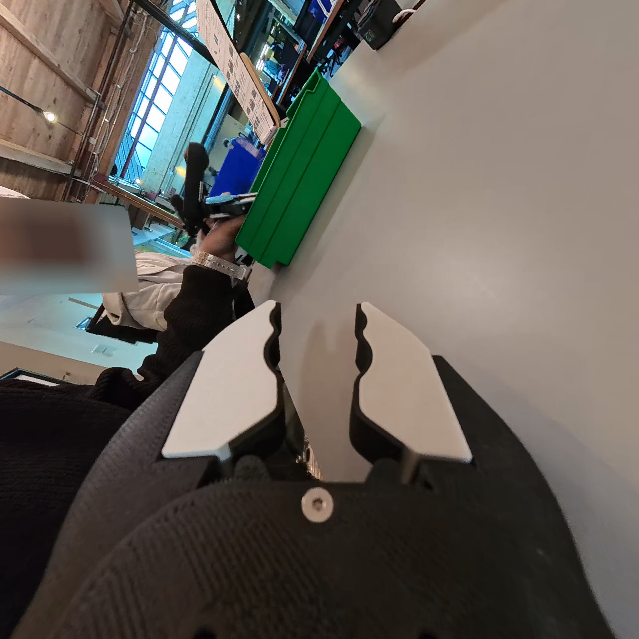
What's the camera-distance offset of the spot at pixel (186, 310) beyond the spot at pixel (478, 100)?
About 21.3 cm.
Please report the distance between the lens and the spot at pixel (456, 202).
Its depth is about 20.0 cm.
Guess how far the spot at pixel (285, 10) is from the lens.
432.5 cm or so.
